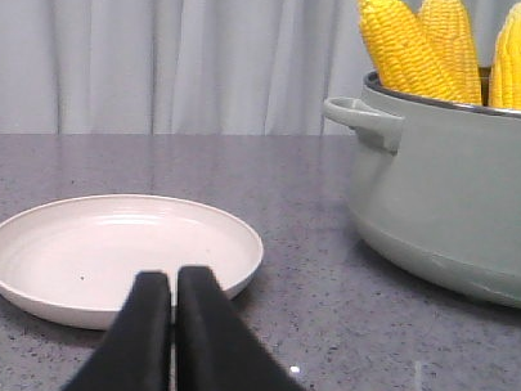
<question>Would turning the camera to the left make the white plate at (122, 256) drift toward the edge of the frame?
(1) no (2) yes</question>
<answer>1</answer>
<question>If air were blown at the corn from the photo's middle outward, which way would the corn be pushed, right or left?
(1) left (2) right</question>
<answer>2</answer>
